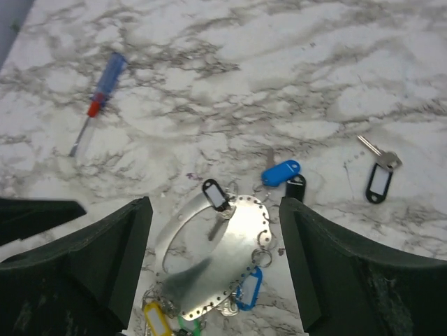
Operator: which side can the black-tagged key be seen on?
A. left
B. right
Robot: B.
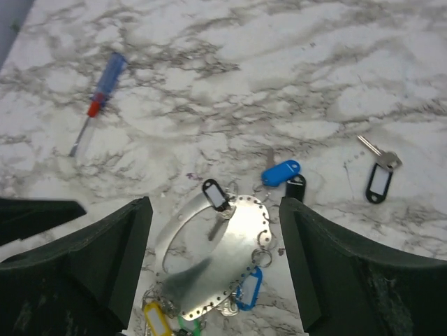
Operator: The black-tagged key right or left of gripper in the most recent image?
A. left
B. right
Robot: B.
